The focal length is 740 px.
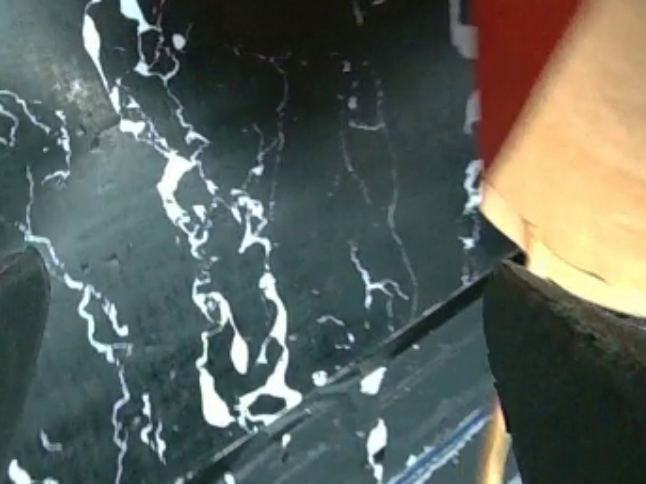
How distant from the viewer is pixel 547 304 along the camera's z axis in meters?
0.118

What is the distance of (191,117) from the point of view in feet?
0.723

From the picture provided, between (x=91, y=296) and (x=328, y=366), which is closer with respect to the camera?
(x=91, y=296)

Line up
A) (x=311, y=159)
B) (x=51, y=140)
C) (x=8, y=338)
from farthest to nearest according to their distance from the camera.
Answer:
(x=311, y=159) → (x=51, y=140) → (x=8, y=338)

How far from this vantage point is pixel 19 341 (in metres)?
0.132

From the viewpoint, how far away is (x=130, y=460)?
0.244 meters

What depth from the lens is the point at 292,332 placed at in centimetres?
27.4

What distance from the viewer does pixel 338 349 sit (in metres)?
0.291

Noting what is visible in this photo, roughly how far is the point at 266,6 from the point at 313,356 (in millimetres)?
131

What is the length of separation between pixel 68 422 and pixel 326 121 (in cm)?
12.8

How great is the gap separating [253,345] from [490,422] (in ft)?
0.508

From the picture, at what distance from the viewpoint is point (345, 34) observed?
249 millimetres

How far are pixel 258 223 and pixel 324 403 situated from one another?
8.8 centimetres

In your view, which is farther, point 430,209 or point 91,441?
point 430,209

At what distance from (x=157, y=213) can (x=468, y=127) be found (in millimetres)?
141

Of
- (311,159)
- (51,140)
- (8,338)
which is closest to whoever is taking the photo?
(8,338)

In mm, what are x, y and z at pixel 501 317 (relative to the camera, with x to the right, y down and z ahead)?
(33, 14, 140)

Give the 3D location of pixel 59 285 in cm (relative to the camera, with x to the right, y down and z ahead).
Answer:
(-7.6, 1.2, 20.9)

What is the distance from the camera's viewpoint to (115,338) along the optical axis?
0.743ft

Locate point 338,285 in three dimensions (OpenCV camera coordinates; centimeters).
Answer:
(0.5, 1.6, 28.1)

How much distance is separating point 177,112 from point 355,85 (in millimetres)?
70

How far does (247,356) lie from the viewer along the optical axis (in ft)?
0.864
